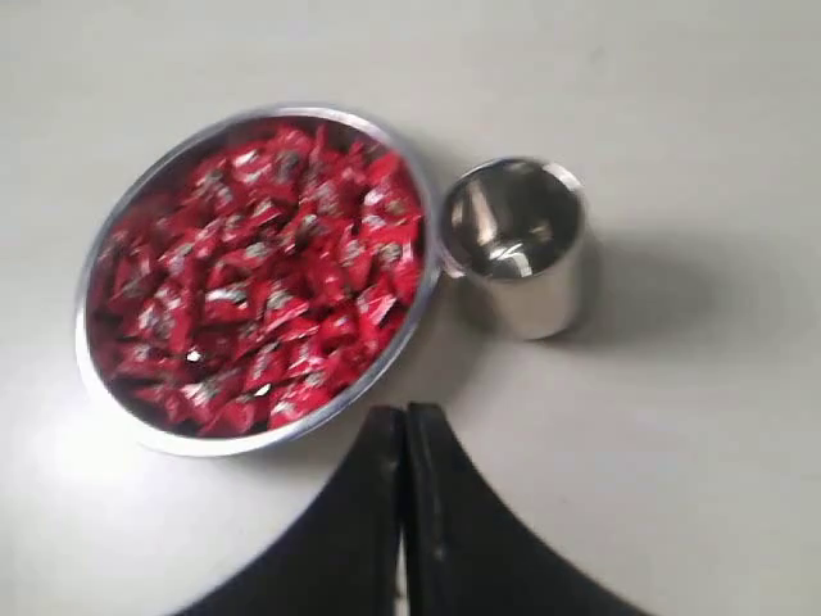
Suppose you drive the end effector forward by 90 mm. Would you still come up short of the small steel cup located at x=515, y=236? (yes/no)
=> Yes
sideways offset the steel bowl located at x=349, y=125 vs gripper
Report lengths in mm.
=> Left: 33 mm
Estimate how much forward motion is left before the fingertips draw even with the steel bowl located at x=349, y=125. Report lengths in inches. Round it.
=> Approx. 12 in
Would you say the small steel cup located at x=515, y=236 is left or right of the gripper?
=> Right
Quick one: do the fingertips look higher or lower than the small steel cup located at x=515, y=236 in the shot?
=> Lower
